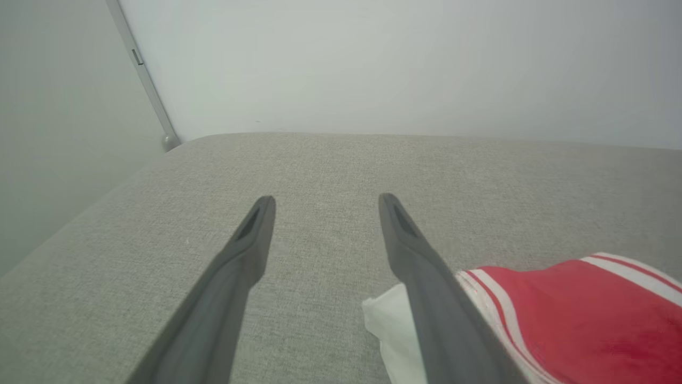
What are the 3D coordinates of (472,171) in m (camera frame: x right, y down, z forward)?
(0.150, -0.024, 0.299)

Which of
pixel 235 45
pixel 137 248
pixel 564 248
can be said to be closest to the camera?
pixel 564 248

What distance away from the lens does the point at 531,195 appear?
0.842 feet

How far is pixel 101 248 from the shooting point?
0.242m

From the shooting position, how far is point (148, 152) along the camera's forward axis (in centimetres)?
67.9

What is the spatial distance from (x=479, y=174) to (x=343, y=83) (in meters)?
0.385

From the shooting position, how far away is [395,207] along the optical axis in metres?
0.096

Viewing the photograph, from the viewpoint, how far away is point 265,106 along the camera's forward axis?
644 millimetres

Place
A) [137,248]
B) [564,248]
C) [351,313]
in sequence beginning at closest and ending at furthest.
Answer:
[351,313], [564,248], [137,248]

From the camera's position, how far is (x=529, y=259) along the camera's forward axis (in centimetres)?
19.6

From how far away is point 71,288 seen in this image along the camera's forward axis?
20.7cm

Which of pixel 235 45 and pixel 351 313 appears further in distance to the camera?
pixel 235 45

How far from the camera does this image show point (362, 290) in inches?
7.33

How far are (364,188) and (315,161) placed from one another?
0.092 meters

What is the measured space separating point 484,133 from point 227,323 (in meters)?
0.631

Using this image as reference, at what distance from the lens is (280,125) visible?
0.670 metres

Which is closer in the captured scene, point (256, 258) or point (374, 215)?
point (256, 258)

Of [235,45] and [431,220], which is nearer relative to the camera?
[431,220]

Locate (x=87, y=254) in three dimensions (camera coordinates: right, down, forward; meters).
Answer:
(-0.240, 0.059, 0.237)

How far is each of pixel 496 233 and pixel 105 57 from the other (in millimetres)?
803

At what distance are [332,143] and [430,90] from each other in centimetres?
28.2

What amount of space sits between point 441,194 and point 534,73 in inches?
16.28

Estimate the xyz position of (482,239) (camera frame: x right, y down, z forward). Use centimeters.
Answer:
(11.6, 3.9, 21.5)
